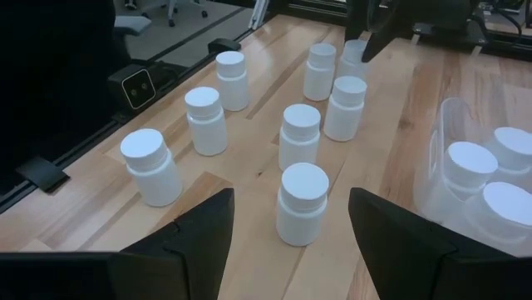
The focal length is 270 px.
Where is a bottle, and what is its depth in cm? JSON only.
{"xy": [301, 202], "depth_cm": 19.6}
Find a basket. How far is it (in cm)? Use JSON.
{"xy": [440, 170], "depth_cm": 21.8}
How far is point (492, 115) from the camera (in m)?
0.375
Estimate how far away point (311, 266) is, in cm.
22.8
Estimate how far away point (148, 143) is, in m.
0.230
